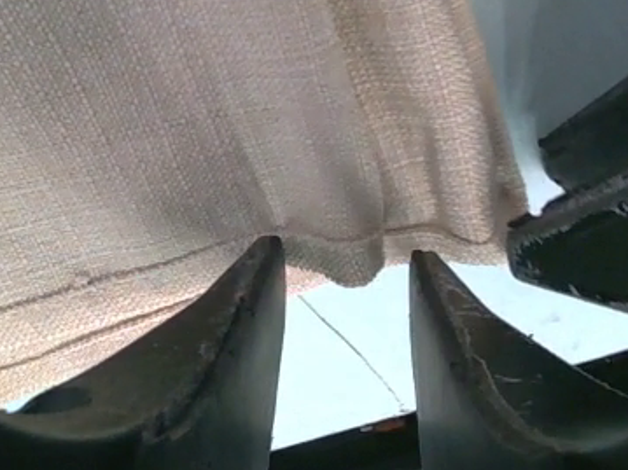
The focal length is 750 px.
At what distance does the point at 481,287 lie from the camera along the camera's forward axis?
0.17 m

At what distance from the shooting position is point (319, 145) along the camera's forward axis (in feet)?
0.47

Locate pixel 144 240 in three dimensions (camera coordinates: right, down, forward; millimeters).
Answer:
(-34, 1, 154)

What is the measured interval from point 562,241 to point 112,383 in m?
0.08

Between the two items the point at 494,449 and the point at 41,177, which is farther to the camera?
the point at 41,177

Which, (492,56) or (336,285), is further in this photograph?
(336,285)

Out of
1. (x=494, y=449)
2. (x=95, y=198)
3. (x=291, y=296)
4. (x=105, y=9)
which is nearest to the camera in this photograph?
(x=494, y=449)

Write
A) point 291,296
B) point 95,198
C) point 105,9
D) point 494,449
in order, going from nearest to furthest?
point 494,449, point 105,9, point 95,198, point 291,296

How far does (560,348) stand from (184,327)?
0.12 meters

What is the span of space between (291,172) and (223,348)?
5.8 centimetres

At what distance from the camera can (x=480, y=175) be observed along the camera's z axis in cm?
14.6

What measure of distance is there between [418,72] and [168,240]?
6.0 cm

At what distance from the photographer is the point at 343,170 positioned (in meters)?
0.14

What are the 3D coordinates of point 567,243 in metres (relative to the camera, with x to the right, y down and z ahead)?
(0.042, 0.001, 0.123)

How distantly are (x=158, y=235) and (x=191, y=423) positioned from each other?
0.09 metres

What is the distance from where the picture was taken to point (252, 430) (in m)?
0.11

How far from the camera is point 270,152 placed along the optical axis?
0.14 metres

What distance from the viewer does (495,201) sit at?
15.0cm

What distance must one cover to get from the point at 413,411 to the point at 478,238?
5.9 cm

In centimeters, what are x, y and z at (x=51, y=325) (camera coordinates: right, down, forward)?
(-5.6, 1.9, 16.5)

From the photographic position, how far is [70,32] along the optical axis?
12.8 centimetres

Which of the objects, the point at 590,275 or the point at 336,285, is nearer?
the point at 590,275

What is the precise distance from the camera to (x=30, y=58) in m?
0.13
